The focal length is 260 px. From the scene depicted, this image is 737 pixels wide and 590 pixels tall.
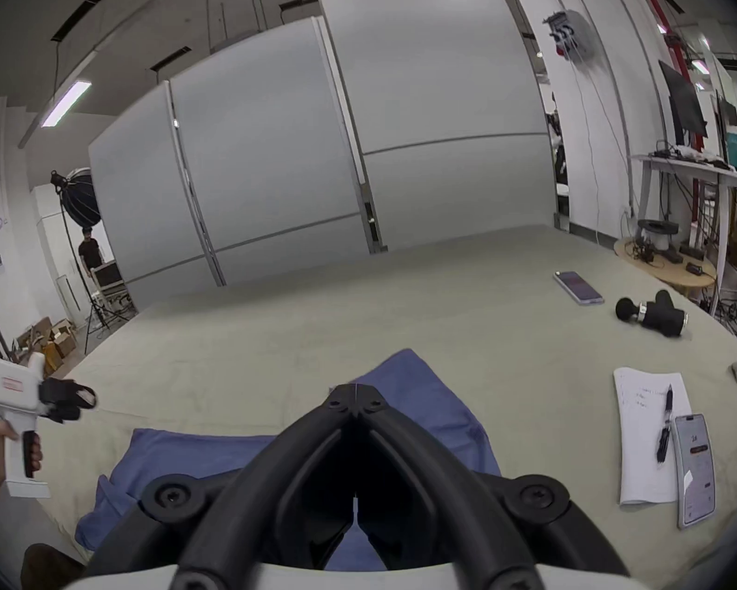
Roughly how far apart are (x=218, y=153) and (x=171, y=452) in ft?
4.94

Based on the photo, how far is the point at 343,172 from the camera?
4.295 feet

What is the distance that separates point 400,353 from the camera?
48.0 centimetres

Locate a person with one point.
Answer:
(91,249)

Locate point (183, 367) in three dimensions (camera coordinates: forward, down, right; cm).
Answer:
(55.2, 19.3, -46.8)

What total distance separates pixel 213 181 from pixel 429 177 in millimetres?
1243

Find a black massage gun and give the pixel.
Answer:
(655,313)

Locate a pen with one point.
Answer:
(666, 428)

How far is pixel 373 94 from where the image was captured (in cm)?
112.0

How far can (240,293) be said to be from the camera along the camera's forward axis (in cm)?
98.3

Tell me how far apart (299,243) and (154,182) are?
1104mm

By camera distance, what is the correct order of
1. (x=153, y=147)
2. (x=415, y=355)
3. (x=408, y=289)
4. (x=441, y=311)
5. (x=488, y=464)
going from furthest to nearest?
(x=153, y=147)
(x=408, y=289)
(x=441, y=311)
(x=415, y=355)
(x=488, y=464)

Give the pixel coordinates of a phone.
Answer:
[697, 470]

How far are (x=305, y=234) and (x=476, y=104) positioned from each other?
4.059 feet

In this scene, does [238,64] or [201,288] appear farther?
[201,288]

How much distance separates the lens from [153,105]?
100.9cm

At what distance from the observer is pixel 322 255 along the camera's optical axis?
1.50 meters

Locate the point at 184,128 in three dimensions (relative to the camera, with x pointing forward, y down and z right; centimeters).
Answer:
(112.3, -99.5, -110.8)

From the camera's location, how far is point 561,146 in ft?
7.68

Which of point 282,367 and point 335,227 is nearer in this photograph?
point 282,367

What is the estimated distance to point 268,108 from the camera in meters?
1.14
